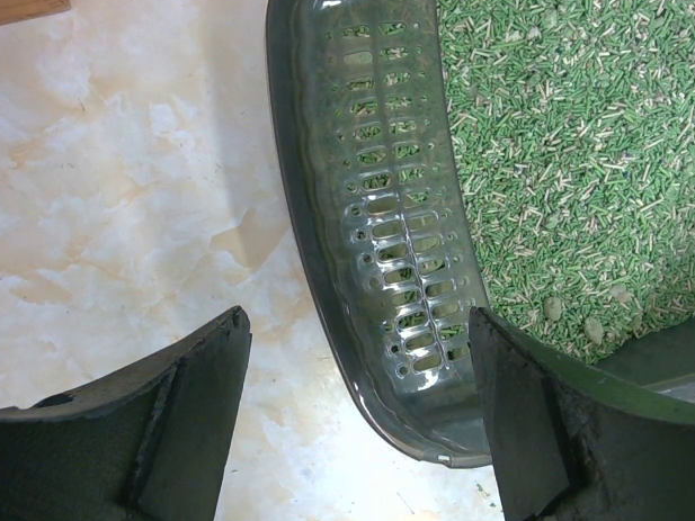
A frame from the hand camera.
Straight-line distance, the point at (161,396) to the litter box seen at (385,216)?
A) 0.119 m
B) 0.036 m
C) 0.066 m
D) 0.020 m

A

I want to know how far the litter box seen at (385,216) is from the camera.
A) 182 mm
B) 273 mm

A

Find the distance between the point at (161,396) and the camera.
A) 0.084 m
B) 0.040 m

A

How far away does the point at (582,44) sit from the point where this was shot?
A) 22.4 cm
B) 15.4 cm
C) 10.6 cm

A

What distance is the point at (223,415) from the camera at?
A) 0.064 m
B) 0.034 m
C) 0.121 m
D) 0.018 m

C

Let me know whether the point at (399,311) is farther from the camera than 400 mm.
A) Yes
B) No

B

